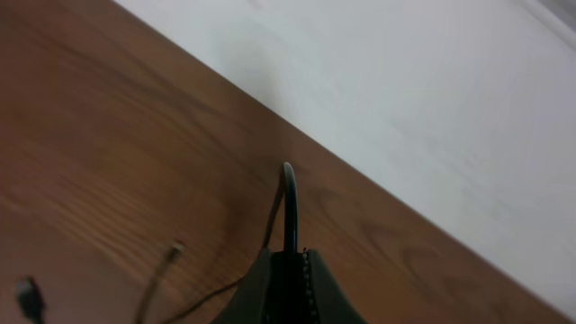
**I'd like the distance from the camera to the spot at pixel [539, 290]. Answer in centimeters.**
64.0 centimeters

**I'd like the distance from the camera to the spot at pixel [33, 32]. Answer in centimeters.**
44.1 centimeters

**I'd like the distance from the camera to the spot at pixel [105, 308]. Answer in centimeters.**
33.5 centimeters

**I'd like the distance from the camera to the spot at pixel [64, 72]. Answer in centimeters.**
43.4 centimeters

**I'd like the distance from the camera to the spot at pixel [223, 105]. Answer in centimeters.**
52.7 centimeters

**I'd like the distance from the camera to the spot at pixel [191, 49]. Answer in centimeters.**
53.4 centimeters

